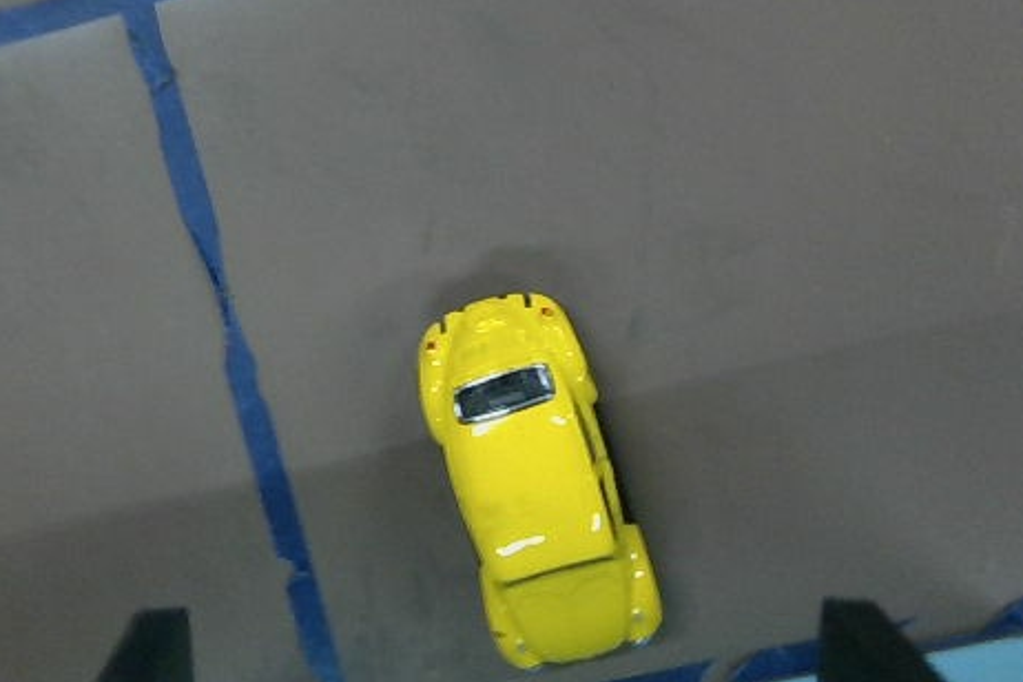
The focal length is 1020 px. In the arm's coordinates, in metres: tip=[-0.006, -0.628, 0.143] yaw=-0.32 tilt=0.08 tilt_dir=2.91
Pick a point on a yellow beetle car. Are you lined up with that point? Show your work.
Yellow beetle car: at (503, 379)
Where the gripper would land: (504, 442)
Gap right in the picture ≈ 0.000 m
Gap up in the picture ≈ 0.016 m
Picture right, in the arm's axes = (cos(yaw), sin(yaw)) = (cos(-0.32), sin(-0.32)) = (0.949, -0.315)
Picture up, in the arm's axes = (-sin(yaw), cos(yaw)) = (0.315, 0.949)
Move = gap right × picture right + gap up × picture up = 0.000 × (0.949, -0.315) + 0.016 × (0.315, 0.949) = (0.005, 0.015) m
Goal = tip + move = (-0.006, -0.628) + (0.005, 0.015) = (-0.001, -0.613) m
Distance to move = √(0.005² + 0.015²) = 0.016 m
Lined up (within 0.02 m)? 0.016 < 0.02, so yes
